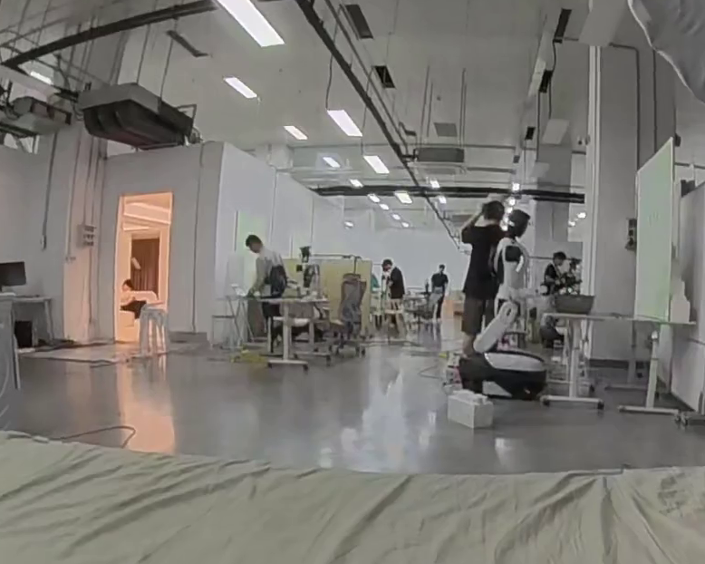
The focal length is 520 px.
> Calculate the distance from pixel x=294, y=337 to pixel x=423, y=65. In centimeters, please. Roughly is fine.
453 cm
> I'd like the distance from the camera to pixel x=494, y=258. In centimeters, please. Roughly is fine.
410 cm
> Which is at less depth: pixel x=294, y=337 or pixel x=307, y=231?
pixel x=294, y=337
